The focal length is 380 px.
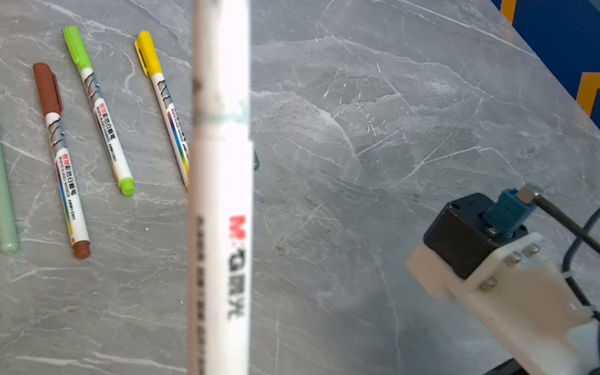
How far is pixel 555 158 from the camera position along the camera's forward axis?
1.612ft

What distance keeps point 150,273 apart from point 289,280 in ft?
0.32

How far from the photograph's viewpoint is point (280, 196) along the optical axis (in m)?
0.30

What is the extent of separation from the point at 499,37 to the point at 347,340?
0.46 metres

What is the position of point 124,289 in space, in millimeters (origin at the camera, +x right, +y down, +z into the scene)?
(-106, 57, 211)

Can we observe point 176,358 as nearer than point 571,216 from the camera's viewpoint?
Yes

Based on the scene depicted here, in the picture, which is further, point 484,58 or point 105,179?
point 484,58

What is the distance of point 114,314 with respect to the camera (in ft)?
0.66

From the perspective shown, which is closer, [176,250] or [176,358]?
[176,358]

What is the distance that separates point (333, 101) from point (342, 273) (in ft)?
0.53

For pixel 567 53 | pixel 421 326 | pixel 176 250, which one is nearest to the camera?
pixel 176 250

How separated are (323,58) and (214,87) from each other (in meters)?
0.37

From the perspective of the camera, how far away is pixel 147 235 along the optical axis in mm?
235

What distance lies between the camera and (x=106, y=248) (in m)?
0.22

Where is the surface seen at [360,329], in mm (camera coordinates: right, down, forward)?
(40, 94, 274)

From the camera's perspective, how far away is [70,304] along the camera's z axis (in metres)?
0.19

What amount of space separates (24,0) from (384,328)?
0.36 metres

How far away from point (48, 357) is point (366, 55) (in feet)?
1.29

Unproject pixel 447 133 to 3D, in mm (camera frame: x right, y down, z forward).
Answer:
(139, -47, 432)

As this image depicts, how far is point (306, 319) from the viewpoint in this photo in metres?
0.26

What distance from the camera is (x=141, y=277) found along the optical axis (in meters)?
0.22

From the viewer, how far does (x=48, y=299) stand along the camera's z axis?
188mm

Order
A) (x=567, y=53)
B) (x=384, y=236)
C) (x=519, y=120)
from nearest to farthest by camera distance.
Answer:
(x=384, y=236), (x=519, y=120), (x=567, y=53)
